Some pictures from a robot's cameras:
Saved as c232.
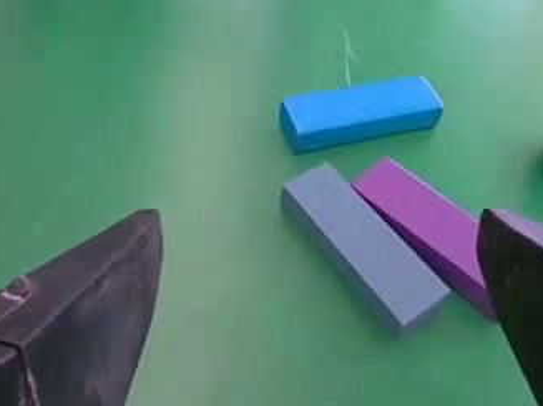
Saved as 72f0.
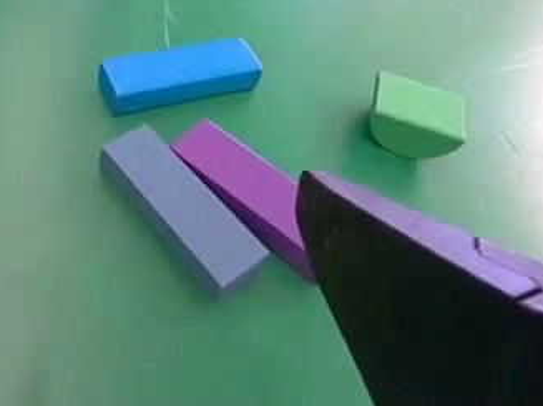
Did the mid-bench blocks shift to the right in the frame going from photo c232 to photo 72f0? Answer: No.
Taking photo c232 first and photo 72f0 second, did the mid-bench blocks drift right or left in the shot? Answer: Left.
